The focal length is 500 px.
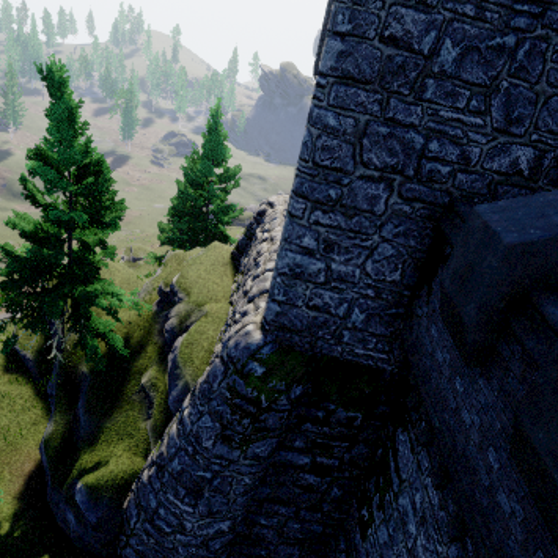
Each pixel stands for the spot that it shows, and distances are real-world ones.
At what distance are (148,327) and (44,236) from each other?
476cm

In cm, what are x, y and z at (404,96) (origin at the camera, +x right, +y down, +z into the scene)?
(210, -297, 891)

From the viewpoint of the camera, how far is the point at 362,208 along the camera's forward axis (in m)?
9.76

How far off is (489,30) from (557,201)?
10.7 feet

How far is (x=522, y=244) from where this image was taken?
6053 millimetres

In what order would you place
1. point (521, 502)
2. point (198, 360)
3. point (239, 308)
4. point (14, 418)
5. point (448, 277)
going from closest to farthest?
point (521, 502)
point (448, 277)
point (239, 308)
point (198, 360)
point (14, 418)

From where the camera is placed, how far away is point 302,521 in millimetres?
12697

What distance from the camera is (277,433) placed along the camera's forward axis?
11.2m

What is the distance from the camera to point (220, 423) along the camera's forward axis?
1115 centimetres

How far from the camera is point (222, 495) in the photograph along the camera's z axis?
1153 cm

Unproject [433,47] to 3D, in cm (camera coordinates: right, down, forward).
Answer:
(245, -359, 858)

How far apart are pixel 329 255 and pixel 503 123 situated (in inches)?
147

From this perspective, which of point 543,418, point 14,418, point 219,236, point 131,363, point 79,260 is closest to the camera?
point 543,418

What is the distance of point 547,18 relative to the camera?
8276 millimetres

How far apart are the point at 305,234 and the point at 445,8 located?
4.20 m

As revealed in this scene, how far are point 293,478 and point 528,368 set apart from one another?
794 centimetres

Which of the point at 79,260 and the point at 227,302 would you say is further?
the point at 227,302

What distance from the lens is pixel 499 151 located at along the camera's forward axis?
9.11 metres

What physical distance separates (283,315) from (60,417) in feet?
32.5

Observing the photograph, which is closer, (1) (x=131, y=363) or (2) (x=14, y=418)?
(1) (x=131, y=363)

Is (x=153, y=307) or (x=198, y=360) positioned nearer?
(x=198, y=360)

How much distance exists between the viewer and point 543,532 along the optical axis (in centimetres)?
488

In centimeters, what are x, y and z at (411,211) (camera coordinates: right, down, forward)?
(248, -121, 970)
